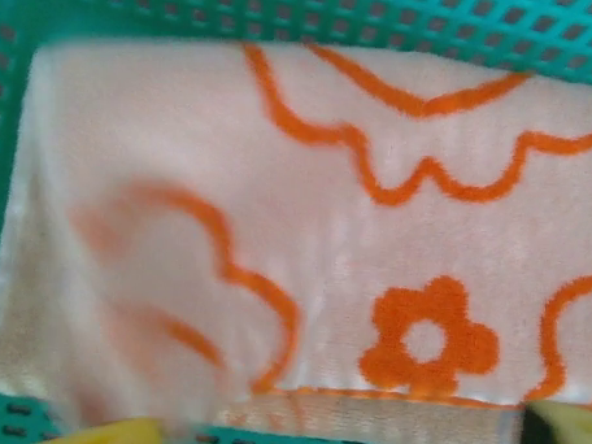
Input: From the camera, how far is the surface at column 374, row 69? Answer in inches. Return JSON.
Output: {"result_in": 7.2}
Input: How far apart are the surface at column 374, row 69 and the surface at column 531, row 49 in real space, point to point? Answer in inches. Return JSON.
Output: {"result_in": 2.2}
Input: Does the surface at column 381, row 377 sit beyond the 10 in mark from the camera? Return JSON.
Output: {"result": false}
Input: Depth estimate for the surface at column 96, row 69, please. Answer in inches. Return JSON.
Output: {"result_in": 7.3}
